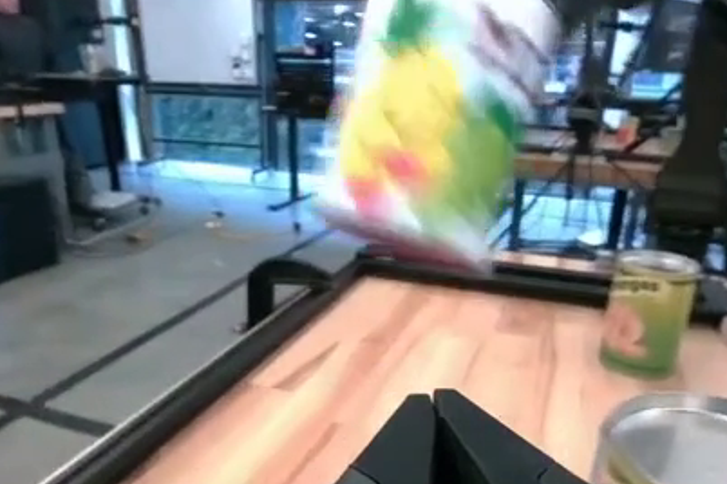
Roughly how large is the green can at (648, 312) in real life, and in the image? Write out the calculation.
Real size ≈ 11.1 cm
Edge pixels: (634, 375), (662, 252)
Apparent size = √((662 - 634)² + (375 - 252)²) = 126 px
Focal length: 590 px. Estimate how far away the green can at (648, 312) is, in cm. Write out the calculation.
Depth = focal length · real size / apparent size = 590 · 11.1 / 126 = 52.0 cm
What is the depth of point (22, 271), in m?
3.214
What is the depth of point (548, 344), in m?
0.582
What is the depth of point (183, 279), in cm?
325.3
